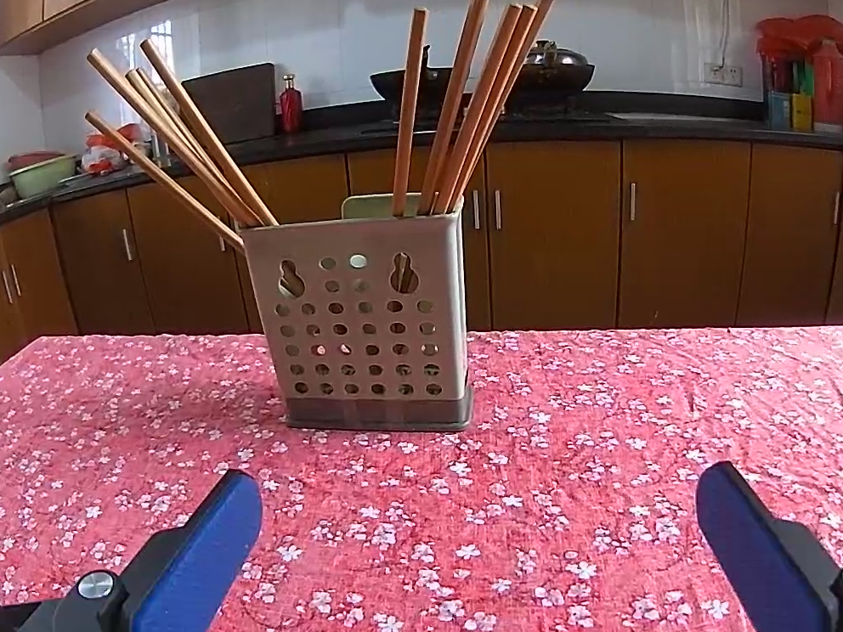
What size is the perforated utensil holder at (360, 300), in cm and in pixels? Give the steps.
Real size ≈ 15.4 cm
Opposite edges: (349, 198), (364, 427)
Size in the image = sqrt((364 - 349)^2 + (427 - 198)^2) = 229 px
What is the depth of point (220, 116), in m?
1.742
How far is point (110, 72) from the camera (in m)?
0.191
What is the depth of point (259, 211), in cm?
28.4
